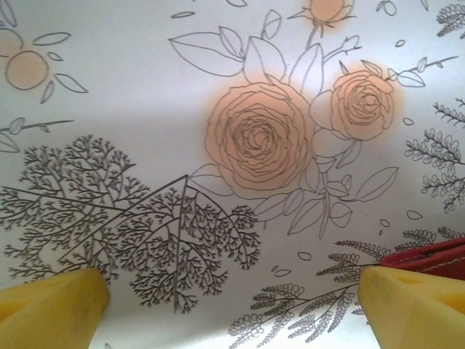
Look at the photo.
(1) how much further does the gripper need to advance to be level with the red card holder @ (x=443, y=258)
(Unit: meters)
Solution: 0.011
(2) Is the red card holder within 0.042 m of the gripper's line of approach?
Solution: no
